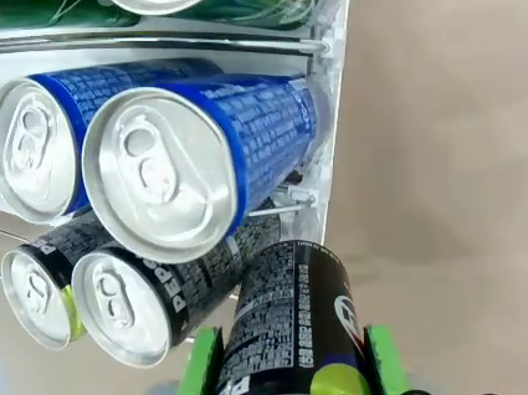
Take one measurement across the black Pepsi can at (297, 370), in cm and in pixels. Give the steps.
Physical span ≈ 4.4 cm
Edge pixels: (219, 370), (368, 370)
Apparent span = 368 − 219 = 149 px
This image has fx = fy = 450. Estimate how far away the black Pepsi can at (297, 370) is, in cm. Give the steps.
Depth = focal length × physical span / apparent span = 450 × 4.4 / 149 = 13.3 cm
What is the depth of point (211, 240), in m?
0.127
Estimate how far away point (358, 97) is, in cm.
24.2
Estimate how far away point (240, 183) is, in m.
0.124
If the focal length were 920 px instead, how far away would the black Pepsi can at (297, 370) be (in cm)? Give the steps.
Depth = focal length × physical span / apparent span = 920 × 4.4 / 149 = 27.2 cm
